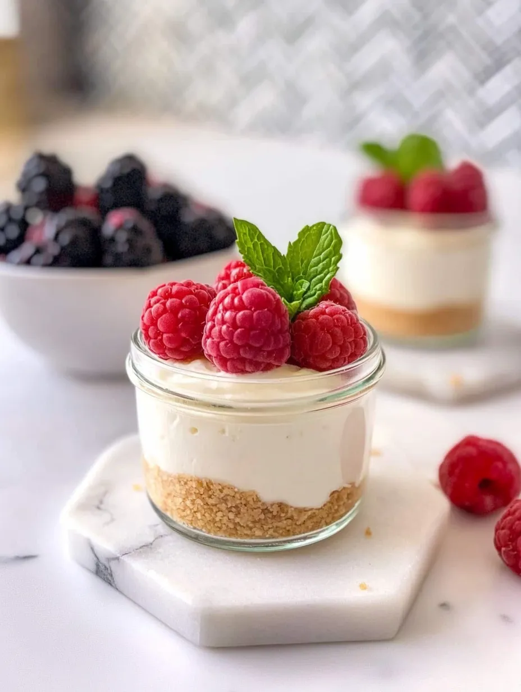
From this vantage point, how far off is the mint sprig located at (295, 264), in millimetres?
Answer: 332 millimetres.
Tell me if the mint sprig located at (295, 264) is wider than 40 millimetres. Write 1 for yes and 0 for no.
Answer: 0
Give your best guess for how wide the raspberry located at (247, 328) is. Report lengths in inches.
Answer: Just about 0.9 inches.
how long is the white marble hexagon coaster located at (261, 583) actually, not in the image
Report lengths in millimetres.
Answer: Roughly 97 millimetres.
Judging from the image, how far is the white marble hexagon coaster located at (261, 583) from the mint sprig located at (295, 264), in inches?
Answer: I'd say 3.5 inches.
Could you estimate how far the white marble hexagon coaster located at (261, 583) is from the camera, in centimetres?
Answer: Maybe 31.0 centimetres.
